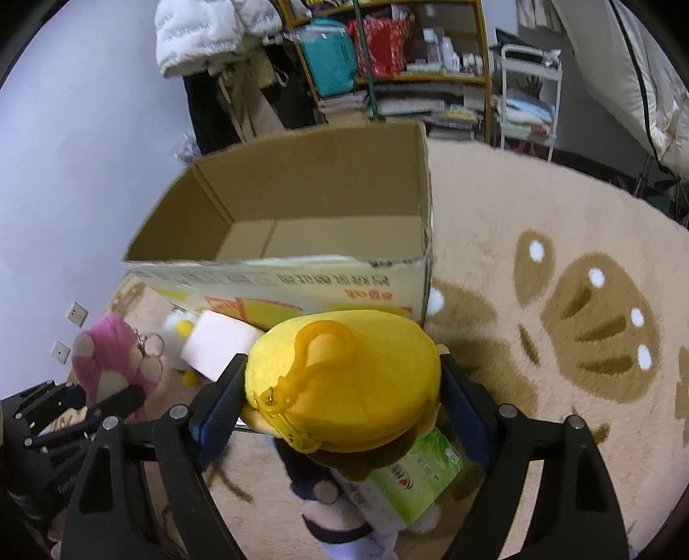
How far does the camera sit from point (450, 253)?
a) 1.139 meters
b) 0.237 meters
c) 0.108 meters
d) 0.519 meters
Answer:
b) 0.237 meters
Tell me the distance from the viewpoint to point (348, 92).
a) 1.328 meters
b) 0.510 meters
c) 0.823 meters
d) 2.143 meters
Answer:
c) 0.823 meters
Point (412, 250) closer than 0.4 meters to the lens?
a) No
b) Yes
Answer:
b) Yes
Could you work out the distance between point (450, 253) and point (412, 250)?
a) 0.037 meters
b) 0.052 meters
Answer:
a) 0.037 meters
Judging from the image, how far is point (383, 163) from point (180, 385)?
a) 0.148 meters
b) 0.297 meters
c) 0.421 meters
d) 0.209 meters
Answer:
b) 0.297 meters
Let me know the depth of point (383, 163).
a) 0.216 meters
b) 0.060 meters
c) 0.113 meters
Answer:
a) 0.216 meters
